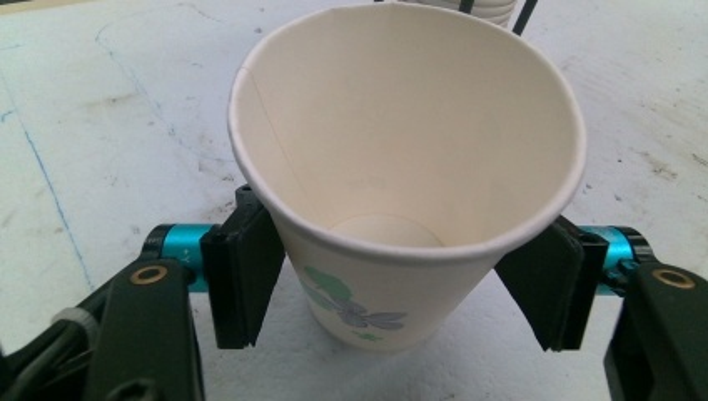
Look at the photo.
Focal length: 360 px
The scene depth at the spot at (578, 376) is 12 centimetres.
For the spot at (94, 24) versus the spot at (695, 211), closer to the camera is the spot at (695, 211).
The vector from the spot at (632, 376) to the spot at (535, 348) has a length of 6 centimetres.
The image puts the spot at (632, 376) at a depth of 6 centimetres.
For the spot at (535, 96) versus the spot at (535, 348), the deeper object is the spot at (535, 348).
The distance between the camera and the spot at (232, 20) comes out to 26 centimetres.
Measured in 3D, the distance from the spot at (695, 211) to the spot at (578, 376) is 12 centimetres.
